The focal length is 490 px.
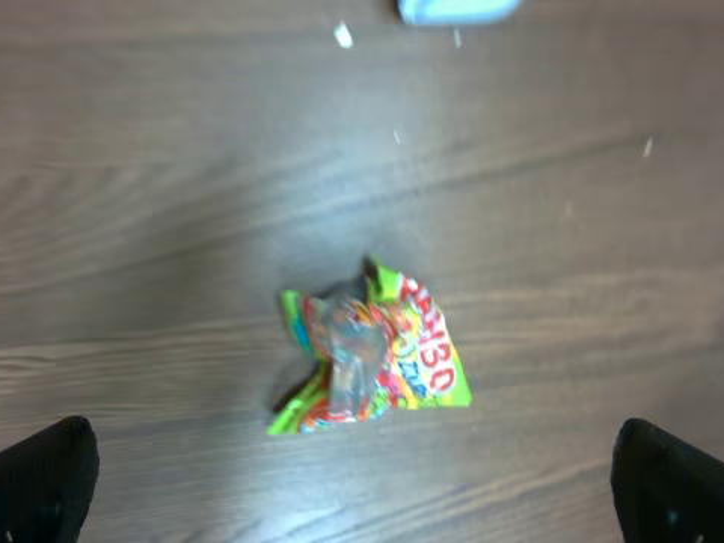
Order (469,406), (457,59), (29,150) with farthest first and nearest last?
(469,406) > (457,59) > (29,150)

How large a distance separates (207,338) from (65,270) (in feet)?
0.369

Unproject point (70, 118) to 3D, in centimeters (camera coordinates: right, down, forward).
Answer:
(-20.7, -10.9, 33.9)

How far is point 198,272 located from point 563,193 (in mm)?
301

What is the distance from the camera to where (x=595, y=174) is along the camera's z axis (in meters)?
0.415

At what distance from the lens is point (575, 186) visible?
0.413 m

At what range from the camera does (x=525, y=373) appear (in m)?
0.419

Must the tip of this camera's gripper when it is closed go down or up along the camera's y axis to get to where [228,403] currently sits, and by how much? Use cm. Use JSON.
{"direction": "down", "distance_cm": 6.8}

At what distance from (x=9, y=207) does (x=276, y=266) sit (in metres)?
0.193

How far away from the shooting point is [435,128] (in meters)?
0.387

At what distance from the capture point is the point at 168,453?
0.371 m

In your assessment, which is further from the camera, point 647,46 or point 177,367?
point 647,46

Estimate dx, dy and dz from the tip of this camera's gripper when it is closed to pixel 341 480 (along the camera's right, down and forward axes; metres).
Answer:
(-0.013, 0.136, 0.302)

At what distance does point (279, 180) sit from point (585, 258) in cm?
26.4

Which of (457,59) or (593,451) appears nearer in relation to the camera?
(457,59)

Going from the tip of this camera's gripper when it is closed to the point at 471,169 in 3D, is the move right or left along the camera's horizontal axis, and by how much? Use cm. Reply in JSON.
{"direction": "right", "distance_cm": 9.1}

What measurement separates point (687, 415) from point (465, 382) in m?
0.230

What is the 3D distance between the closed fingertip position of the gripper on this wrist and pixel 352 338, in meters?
0.235

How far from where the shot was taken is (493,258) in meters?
0.405

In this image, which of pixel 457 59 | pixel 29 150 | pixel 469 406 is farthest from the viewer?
pixel 469 406

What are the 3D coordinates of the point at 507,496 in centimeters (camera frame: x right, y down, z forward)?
(12.6, 19.6, 42.6)

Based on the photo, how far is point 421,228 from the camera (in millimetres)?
392

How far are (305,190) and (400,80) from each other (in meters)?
0.113

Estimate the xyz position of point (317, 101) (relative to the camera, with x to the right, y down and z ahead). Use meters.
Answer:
(-0.034, -0.128, 0.369)

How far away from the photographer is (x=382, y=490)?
1.327ft

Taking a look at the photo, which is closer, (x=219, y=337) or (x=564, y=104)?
(x=219, y=337)

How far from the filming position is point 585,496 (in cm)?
44.0
